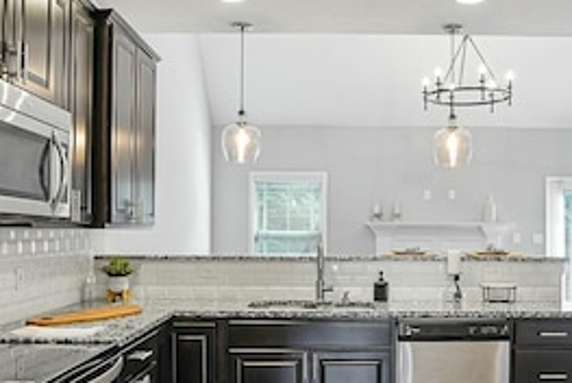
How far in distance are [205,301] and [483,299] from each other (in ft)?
5.67

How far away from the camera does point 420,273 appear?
14.8 ft

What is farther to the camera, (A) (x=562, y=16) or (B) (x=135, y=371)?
(A) (x=562, y=16)

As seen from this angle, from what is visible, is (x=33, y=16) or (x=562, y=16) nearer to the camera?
(x=33, y=16)

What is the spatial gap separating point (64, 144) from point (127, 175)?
3.59 feet

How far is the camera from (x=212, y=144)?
31.6ft

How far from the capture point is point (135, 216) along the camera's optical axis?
4047 mm

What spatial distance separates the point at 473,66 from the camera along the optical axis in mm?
8976

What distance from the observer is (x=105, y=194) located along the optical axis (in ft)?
11.8

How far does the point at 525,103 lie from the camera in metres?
9.16

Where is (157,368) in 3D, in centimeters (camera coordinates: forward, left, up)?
(361, 65, -91)

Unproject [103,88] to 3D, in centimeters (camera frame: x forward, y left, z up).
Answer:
(361, 90, 50)

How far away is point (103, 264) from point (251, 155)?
4.51 ft

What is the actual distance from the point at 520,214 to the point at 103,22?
7151 millimetres

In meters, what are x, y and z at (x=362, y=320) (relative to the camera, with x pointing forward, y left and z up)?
(3.83, -0.42, -0.71)

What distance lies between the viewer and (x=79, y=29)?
3339 millimetres

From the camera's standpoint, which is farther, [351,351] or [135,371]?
[351,351]

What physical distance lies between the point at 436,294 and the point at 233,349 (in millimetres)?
1408

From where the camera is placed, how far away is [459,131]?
16.8ft

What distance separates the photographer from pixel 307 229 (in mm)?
9701

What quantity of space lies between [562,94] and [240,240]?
458 centimetres
